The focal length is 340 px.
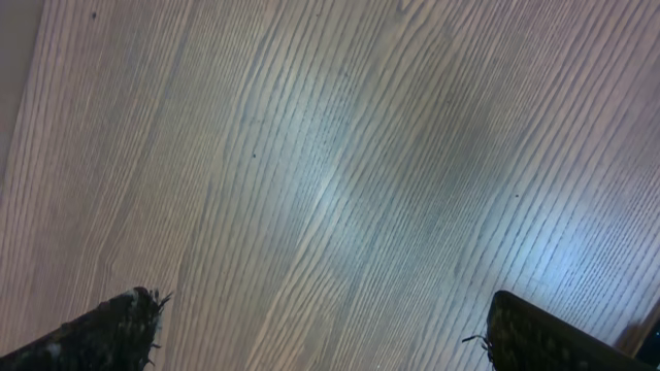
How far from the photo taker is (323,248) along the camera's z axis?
37.4 cm

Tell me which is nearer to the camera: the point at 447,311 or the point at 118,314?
the point at 118,314

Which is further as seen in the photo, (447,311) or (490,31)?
(447,311)

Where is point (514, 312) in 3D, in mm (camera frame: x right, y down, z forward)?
(48, 33, 84)

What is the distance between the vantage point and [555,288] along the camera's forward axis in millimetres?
345

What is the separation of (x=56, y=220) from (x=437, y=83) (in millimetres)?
480

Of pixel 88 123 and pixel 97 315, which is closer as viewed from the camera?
pixel 97 315

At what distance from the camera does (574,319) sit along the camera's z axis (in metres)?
0.347

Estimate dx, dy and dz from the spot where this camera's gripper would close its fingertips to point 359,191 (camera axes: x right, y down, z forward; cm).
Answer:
(3.5, -2.7, 26.5)

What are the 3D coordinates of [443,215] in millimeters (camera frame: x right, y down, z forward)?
(123, 33, 351)

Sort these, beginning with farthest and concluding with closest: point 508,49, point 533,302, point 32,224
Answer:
point 32,224 > point 533,302 > point 508,49

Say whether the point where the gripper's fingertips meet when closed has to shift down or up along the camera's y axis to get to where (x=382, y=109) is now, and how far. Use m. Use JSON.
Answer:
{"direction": "up", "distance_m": 0.112}

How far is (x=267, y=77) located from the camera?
35.6 centimetres

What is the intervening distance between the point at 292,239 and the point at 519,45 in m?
0.303

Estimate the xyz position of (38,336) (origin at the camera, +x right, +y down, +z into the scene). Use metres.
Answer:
(-0.385, 0.203, 0.442)

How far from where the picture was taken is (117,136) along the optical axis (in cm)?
38.8

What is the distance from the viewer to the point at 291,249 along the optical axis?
37.9cm

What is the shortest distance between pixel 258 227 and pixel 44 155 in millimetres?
281

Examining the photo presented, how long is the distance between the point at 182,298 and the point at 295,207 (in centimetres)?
18.5

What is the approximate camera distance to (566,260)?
1.116 feet

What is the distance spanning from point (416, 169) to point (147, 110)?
30.6 centimetres

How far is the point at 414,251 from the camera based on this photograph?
1.183 ft

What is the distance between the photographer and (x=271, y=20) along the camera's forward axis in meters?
0.348

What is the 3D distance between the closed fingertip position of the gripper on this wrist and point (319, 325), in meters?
0.319

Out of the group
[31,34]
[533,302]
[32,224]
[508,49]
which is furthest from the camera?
[32,224]

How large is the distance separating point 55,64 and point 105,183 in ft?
0.490

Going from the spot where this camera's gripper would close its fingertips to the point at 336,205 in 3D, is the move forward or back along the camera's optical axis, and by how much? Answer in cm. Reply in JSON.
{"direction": "forward", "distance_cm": 27.0}
